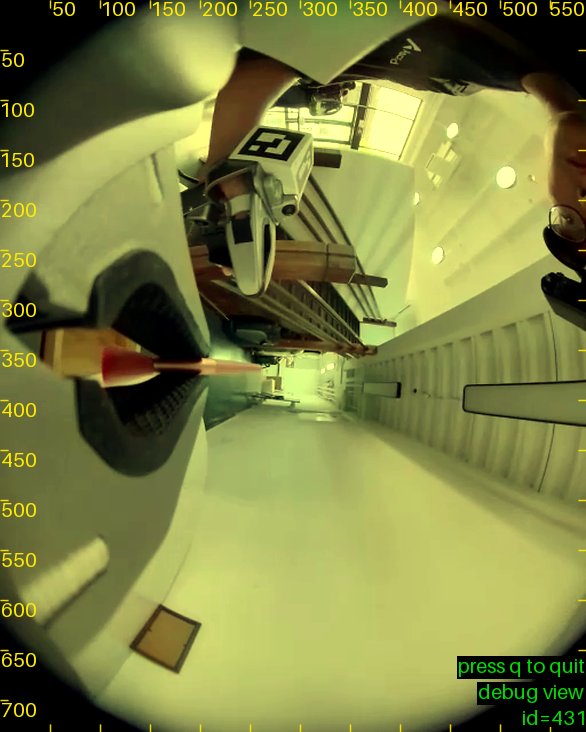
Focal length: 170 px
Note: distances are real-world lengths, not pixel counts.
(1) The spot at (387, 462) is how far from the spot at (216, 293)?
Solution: Around 7.4ft.
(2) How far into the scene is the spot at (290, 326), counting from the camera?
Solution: Around 7.9ft.
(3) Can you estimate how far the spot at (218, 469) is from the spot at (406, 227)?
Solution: Around 11.6ft.
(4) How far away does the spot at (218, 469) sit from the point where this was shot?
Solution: Around 3.4ft.
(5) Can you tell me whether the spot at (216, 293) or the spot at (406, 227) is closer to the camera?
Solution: The spot at (216, 293).
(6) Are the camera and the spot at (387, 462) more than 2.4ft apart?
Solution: Yes.
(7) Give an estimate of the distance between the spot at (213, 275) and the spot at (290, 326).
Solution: Around 5.0ft.
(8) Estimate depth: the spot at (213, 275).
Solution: Around 3.1ft.
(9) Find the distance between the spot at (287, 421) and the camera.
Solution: Around 9.4ft.
